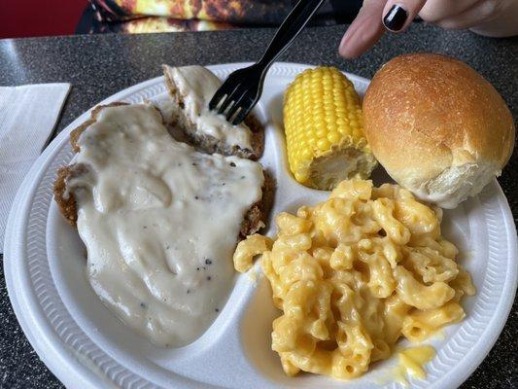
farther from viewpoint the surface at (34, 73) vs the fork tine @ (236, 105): The surface at (34, 73).
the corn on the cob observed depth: 0.403 metres.
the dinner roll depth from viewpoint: 0.367 metres.
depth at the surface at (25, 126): 0.494 metres.
